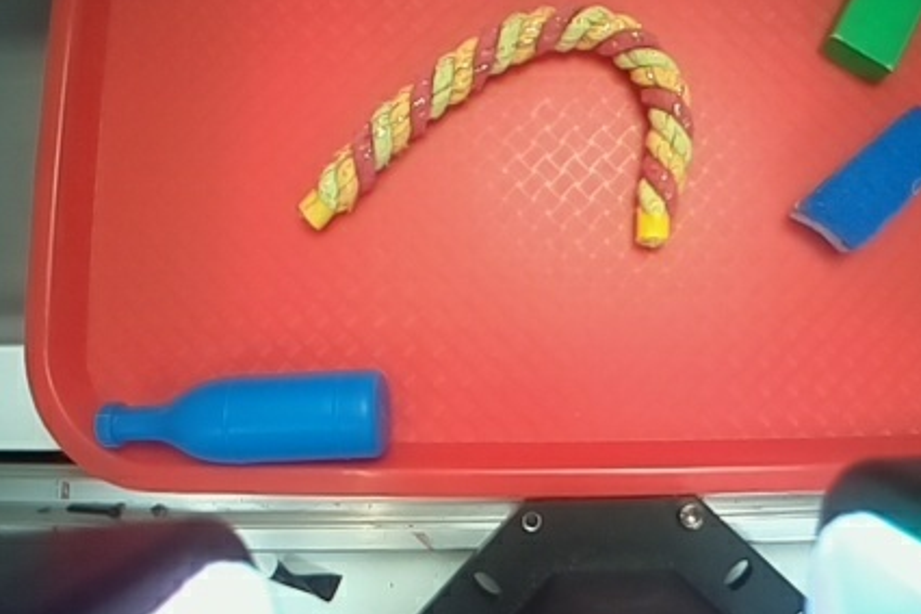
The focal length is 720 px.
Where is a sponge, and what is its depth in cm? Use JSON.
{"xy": [878, 178], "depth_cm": 28.1}
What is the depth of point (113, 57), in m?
0.292
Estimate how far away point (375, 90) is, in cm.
29.3
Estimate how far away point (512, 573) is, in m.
0.257
